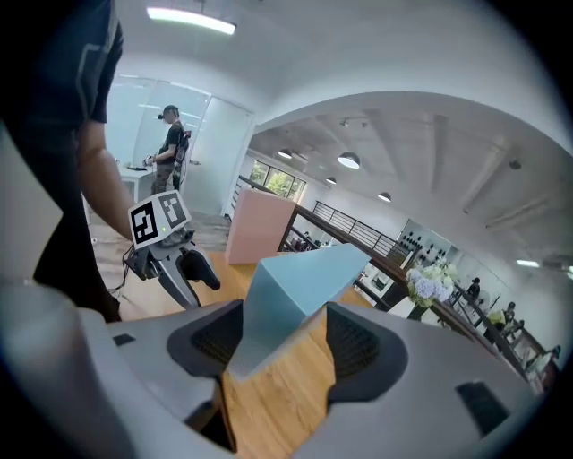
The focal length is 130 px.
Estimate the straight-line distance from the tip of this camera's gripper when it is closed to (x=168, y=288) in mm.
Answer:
185

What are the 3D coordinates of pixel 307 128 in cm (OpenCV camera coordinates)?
(75.2, -377.1, 399.0)

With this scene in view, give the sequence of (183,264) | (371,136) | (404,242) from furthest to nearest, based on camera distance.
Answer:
1. (404,242)
2. (371,136)
3. (183,264)

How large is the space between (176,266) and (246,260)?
41.4cm

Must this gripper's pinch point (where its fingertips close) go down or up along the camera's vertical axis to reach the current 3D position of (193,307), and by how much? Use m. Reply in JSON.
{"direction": "down", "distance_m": 0.057}

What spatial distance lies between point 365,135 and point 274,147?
3.703m

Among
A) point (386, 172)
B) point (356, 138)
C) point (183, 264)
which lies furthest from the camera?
point (386, 172)

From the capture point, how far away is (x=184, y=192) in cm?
229.6

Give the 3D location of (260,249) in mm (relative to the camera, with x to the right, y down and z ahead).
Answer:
(-113, 61, 598)

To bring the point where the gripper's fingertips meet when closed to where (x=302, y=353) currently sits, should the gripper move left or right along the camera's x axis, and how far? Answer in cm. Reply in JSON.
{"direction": "right", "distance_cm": 5.3}

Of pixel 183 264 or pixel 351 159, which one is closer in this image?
pixel 183 264

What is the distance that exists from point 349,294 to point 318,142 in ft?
19.208

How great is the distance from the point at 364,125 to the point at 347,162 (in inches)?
43.53

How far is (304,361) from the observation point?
0.291 m

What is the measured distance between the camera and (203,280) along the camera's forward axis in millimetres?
248

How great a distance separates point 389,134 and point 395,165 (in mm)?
1754

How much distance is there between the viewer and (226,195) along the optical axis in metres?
2.842

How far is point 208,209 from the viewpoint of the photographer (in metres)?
2.754

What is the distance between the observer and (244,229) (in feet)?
1.647

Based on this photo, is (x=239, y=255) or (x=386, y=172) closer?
(x=239, y=255)

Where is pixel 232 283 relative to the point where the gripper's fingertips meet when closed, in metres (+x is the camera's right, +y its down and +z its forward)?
(-0.189, 0.121, 0.354)

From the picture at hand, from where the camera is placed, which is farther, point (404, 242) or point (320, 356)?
point (404, 242)

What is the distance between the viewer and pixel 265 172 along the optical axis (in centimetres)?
631.4

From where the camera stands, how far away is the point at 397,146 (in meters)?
2.812

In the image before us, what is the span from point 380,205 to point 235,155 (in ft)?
21.579

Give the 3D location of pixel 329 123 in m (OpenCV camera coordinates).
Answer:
(1.306, -3.362, 3.242)

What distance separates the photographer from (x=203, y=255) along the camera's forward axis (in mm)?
252
